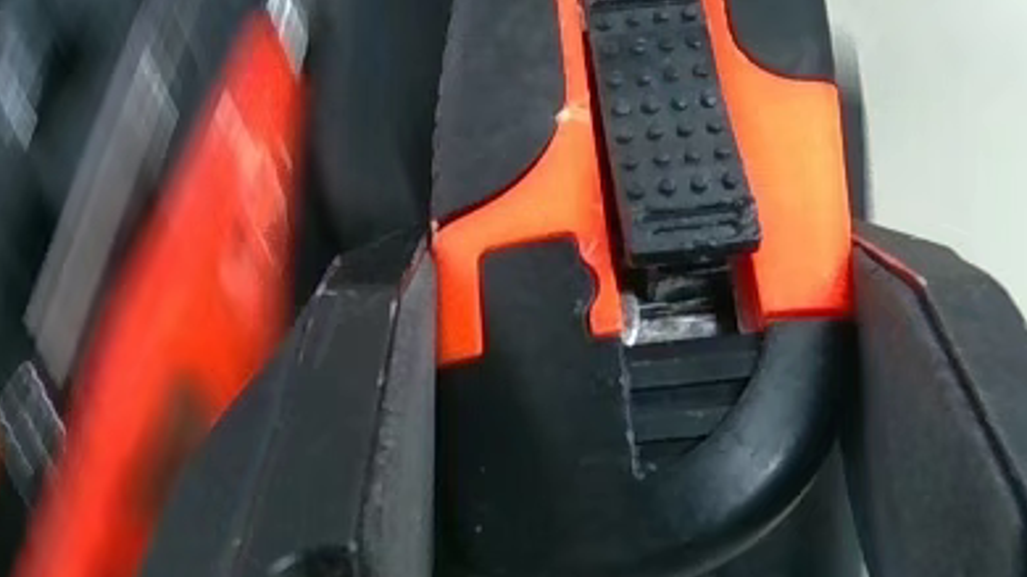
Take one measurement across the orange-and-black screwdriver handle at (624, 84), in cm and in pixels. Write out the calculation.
Actual size ~ 3.5 cm
Opposite edges: (443, 84), (833, 84)
Apparent size = 833 - 443 = 390 px
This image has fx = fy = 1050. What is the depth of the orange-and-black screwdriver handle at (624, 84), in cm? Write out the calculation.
Distance from the camera = focal length * actual size / apparent size = 1050 * 3.5 / 390 = 9.4 cm
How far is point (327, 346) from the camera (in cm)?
7.4
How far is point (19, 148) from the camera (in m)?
0.14
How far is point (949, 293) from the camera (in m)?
0.08
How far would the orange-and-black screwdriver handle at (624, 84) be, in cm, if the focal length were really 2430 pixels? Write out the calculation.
Distance from the camera = focal length * actual size / apparent size = 2430 * 3.5 / 390 = 21.8 cm
